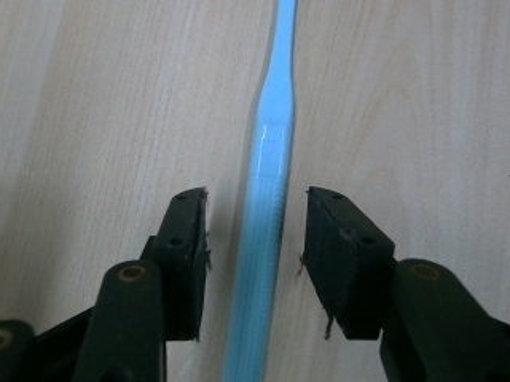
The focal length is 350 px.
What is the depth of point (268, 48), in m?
0.124
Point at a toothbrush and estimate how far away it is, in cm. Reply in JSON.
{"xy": [270, 150], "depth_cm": 11.6}
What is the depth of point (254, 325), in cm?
11.3
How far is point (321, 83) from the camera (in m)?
0.122
